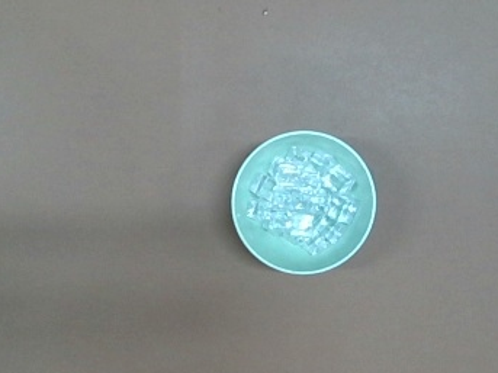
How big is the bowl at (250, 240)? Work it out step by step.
Real span: about 13.9 cm
Edges: (231, 203), (376, 203)
Span in pixels = 376 - 231 = 145 px
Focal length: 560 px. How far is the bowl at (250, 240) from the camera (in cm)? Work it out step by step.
Depth = focal length * real span / span in pixels = 560 * 13.9 / 145 = 53.7 cm
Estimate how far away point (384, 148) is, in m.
0.569
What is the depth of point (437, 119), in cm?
56.3
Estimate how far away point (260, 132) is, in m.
0.569
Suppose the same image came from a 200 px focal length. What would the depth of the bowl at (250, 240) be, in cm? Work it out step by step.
Depth = focal length * real span / span in pixels = 200 * 13.9 / 145 = 19.2 cm
